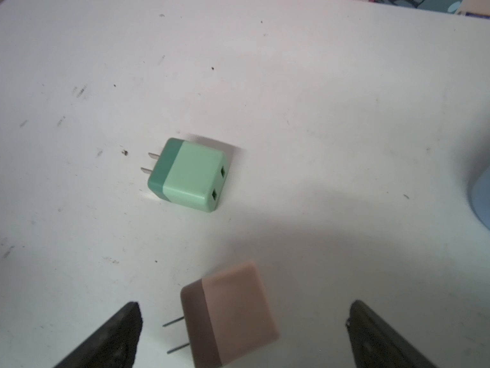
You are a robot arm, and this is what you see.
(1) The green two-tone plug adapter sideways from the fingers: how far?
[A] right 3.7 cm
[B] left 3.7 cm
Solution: [B] left 3.7 cm
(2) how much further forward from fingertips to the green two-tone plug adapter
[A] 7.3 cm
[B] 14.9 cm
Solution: [A] 7.3 cm
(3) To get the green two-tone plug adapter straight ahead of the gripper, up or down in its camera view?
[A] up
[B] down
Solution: [A] up
